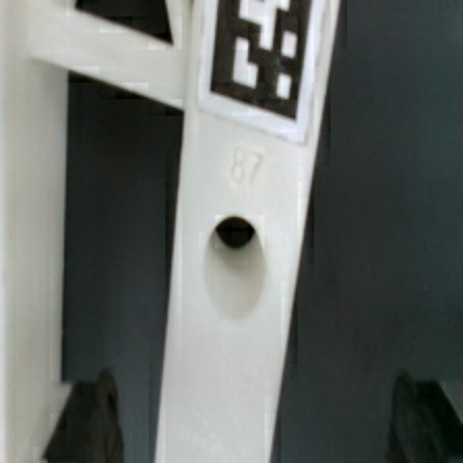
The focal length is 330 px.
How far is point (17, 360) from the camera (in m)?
0.088
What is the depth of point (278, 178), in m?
0.079
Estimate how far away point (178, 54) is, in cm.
8.1
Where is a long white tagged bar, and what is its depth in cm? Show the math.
Position in the image: (257, 71)
Edges: (176, 224), (300, 236)
Apparent span = √((300 − 176)² + (236 − 224)²) = 125 px
True span ≈ 3.1 cm
Depth = focal length × true span / apparent span = 330 × 3.1 / 125 = 8.2 cm
